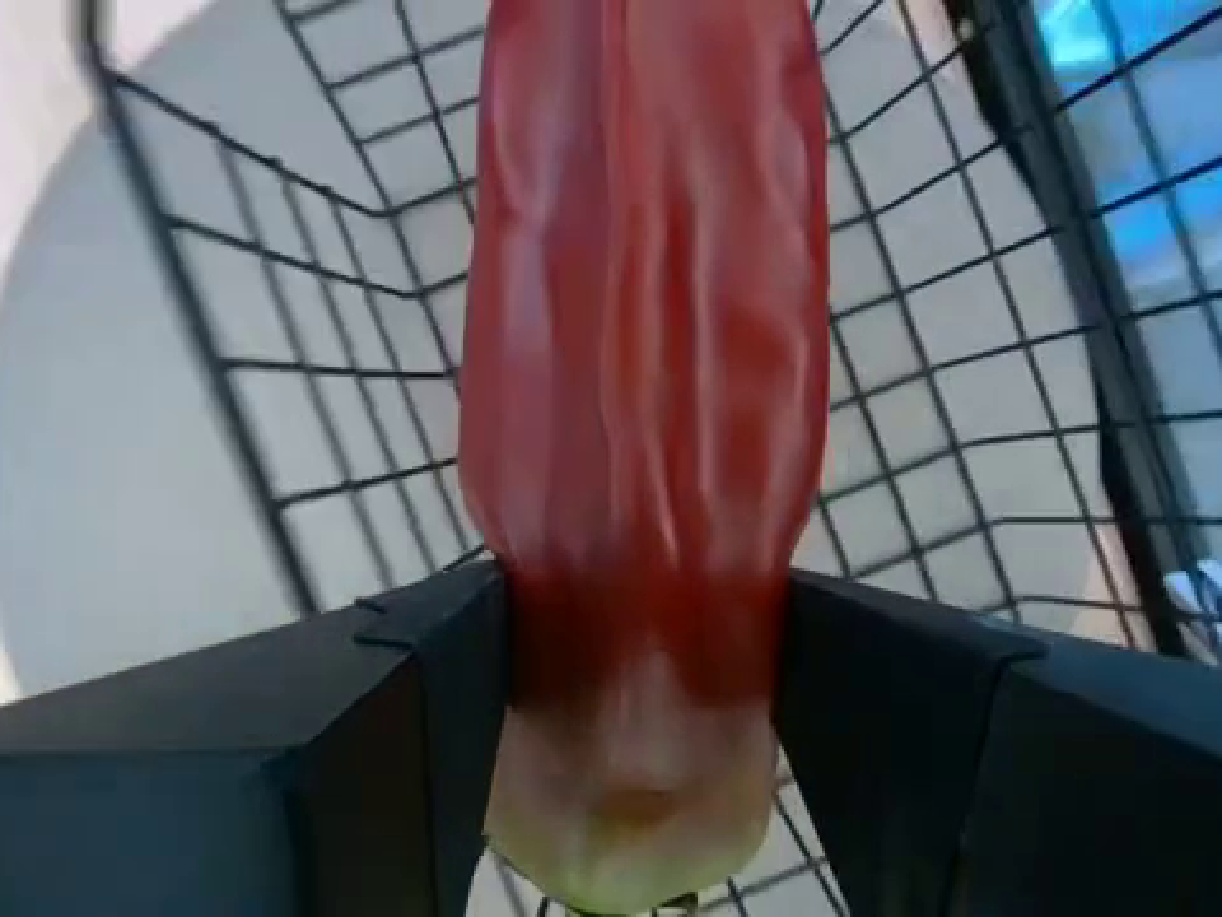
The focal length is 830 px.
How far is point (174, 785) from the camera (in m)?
0.039
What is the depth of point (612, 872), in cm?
10.2
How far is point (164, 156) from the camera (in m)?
0.277
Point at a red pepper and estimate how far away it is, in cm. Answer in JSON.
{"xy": [647, 352], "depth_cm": 9.1}
